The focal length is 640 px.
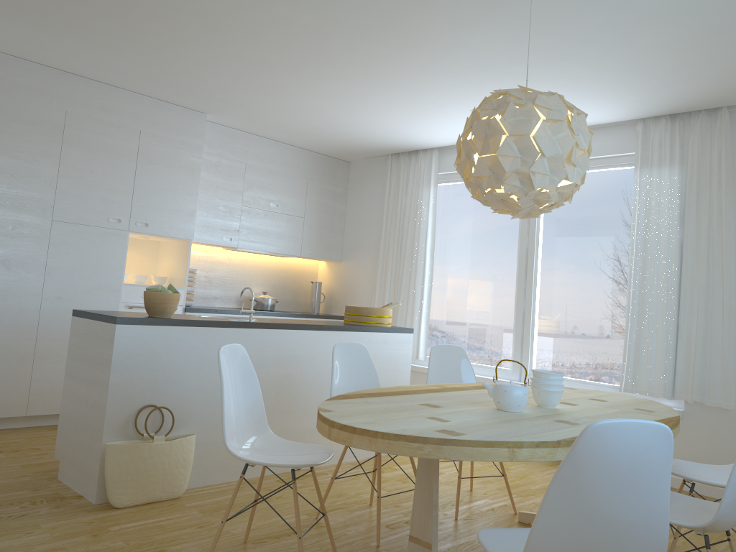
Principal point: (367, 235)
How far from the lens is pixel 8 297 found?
4.59 metres

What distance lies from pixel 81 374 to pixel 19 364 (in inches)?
57.0

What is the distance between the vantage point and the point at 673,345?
4519mm

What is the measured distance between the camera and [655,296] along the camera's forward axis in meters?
4.67

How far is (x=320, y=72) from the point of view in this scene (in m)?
4.48

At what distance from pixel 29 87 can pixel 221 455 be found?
3054 mm

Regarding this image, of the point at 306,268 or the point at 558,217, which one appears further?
the point at 306,268

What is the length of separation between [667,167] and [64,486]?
14.8 feet

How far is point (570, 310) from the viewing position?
17.4ft

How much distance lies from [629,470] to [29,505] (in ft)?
9.52

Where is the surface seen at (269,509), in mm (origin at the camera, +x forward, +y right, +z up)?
(3361, -522, -1448)

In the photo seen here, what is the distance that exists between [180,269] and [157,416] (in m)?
2.39

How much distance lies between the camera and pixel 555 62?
397 centimetres

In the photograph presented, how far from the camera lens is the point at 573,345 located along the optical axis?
5252 millimetres

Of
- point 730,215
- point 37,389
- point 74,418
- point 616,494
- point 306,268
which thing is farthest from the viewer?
point 306,268

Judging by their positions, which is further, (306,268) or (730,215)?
(306,268)

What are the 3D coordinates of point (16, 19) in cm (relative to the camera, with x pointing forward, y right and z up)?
(397, -219, 135)

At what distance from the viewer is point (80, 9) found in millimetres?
3748

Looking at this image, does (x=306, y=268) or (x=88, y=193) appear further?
(x=306, y=268)

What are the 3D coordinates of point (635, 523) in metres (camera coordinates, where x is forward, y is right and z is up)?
(1.61, 0.68, -0.73)

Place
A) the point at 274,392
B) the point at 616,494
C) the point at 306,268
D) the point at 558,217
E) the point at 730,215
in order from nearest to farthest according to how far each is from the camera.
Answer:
the point at 616,494
the point at 274,392
the point at 730,215
the point at 558,217
the point at 306,268

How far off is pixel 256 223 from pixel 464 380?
3.08m

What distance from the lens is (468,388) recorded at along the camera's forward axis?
332 centimetres
